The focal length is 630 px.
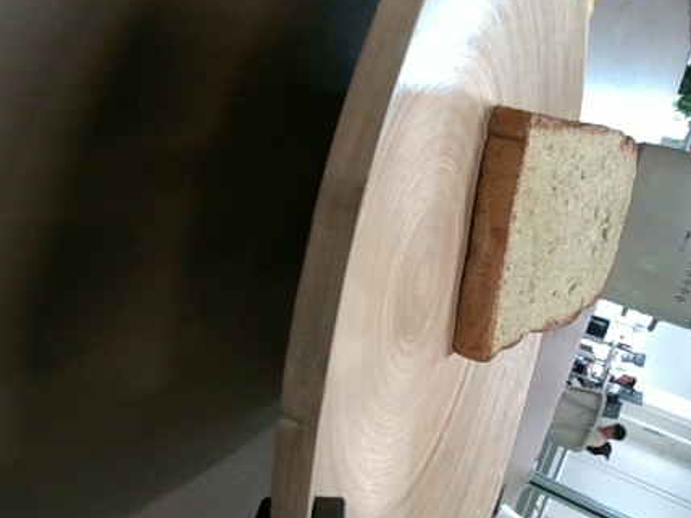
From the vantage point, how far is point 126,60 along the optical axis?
115mm

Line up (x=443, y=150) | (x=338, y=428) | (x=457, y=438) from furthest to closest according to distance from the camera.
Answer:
(x=457, y=438), (x=443, y=150), (x=338, y=428)

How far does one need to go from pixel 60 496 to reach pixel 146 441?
25 millimetres

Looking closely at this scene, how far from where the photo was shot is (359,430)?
19.1 centimetres

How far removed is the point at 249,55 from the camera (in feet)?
0.474

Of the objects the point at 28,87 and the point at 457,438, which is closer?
the point at 28,87

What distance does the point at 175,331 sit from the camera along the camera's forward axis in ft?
0.495

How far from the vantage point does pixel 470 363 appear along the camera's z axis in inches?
11.32

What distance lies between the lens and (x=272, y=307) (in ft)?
0.619

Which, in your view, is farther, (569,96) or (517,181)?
(569,96)

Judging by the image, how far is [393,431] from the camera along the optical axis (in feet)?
0.718

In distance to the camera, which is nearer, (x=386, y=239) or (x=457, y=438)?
(x=386, y=239)

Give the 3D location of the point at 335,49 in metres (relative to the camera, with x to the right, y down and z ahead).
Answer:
(-0.003, -0.057, 0.174)

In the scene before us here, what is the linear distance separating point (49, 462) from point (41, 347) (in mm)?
28

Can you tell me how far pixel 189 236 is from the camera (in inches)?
5.72

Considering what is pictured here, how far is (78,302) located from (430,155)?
0.372ft

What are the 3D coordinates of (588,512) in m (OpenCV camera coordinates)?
(0.651, 0.679, 1.632)

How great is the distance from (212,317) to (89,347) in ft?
0.130

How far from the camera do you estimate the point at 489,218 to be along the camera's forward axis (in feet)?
0.788

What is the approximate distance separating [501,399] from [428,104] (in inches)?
8.10

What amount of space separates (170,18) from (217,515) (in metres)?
0.149

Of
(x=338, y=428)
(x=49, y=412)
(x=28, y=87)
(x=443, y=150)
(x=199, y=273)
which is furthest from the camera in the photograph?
(x=443, y=150)

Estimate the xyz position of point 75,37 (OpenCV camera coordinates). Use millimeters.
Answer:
(-45, -36, 105)
